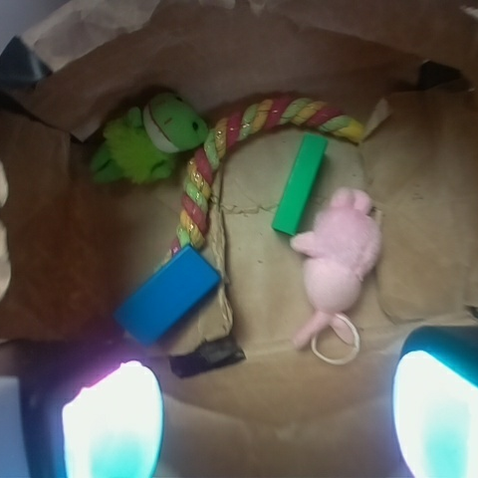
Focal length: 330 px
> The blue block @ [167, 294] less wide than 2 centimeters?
No
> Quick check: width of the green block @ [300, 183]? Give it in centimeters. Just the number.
1.6
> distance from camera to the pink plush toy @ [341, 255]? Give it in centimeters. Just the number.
18.7
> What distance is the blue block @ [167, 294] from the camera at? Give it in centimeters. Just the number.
19.8
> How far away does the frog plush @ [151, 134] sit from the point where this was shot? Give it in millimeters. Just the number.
198
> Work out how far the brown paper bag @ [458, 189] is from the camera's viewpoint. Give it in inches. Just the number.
8.3
